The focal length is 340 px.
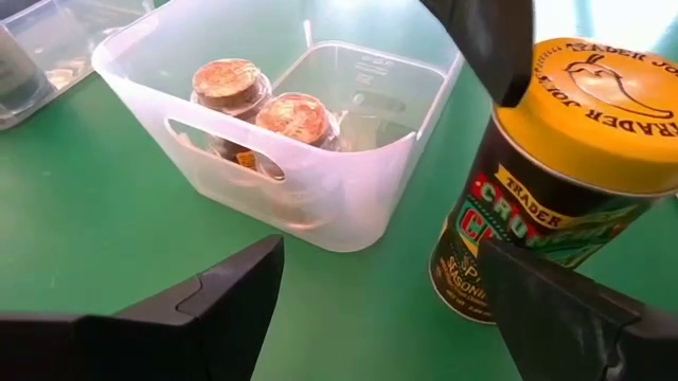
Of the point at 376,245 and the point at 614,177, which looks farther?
the point at 376,245

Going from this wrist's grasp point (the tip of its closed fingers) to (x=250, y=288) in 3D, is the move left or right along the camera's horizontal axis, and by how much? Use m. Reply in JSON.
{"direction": "left", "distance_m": 0.032}

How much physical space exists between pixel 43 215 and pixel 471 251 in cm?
22.5

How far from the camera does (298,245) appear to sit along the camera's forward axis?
0.178 meters

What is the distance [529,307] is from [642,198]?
0.035 meters

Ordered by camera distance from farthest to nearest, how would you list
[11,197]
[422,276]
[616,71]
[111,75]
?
1. [11,197]
2. [422,276]
3. [111,75]
4. [616,71]

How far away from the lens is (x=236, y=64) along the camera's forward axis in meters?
0.166

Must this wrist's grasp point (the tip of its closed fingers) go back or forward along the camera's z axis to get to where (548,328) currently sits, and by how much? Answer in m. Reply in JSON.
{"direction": "back", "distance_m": 0.038}

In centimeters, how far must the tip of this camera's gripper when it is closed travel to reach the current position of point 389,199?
4.6

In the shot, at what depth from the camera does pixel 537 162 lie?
0.080 meters

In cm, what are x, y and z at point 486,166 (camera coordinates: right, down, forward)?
(4.1, -0.8, 9.7)

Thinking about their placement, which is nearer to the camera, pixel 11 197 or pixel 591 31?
pixel 11 197

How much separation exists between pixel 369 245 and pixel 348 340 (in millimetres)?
47

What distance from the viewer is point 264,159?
140 millimetres

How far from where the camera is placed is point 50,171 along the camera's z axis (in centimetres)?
21.1

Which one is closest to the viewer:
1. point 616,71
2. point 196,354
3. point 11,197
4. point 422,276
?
point 196,354

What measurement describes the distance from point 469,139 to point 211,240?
0.169 m

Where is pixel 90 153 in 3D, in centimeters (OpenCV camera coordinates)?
(-16.3, -2.6, 22.0)

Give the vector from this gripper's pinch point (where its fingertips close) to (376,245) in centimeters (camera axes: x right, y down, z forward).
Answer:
(0.8, 0.7, 6.8)

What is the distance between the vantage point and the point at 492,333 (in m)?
0.151

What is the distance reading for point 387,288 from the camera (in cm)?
16.4

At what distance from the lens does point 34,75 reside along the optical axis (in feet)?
0.781

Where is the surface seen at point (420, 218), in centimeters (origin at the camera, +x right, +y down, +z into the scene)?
(4.2, 1.3, 18.7)

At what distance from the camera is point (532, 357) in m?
0.078

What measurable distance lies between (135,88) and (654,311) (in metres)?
0.159

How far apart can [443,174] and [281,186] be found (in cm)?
10.9

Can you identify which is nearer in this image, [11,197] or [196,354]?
[196,354]
